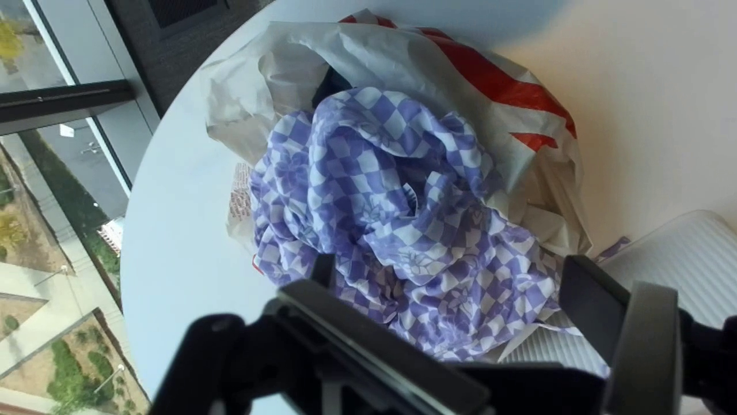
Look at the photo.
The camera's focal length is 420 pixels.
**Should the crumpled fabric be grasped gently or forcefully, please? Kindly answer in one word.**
Gently

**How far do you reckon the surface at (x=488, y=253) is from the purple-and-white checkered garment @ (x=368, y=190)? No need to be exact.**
10 centimetres

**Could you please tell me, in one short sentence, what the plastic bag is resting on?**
The plastic bag is resting on a white table.

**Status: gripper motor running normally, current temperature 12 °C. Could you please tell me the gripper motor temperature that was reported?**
12 °C

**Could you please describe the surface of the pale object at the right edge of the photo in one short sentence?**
It has a ridged, finely lined surface.

